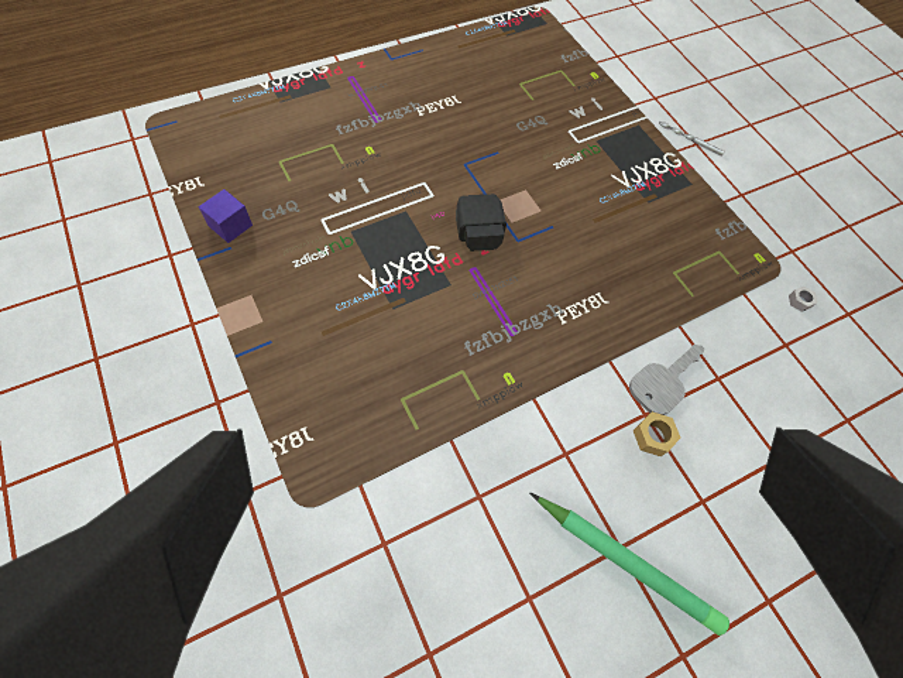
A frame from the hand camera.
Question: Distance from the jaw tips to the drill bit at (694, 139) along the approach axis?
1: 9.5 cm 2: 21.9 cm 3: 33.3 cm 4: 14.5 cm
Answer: 3: 33.3 cm

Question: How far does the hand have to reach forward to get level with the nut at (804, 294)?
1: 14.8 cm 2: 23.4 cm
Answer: 2: 23.4 cm

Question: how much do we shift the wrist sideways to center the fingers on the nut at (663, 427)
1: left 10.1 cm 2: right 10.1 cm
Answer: 2: right 10.1 cm

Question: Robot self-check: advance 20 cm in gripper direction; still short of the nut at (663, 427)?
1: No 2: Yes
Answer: 1: No

